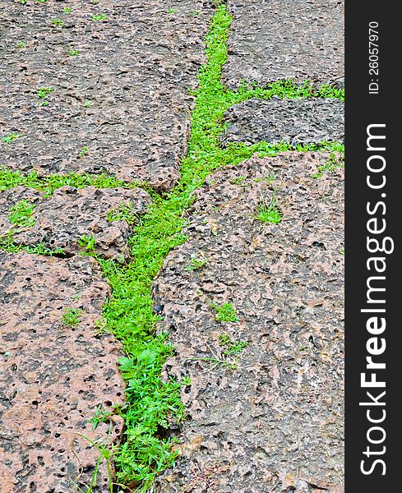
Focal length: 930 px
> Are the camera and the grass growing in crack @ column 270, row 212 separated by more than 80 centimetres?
Yes
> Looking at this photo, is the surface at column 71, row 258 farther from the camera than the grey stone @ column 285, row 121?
No
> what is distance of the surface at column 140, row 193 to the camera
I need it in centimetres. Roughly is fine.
That's 187 centimetres.
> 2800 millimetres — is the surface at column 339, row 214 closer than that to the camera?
Yes
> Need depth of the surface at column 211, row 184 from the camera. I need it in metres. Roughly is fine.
Roughly 1.89 metres.
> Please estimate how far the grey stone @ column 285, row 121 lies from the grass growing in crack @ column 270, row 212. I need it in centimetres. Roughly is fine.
Around 31 centimetres, point to point.
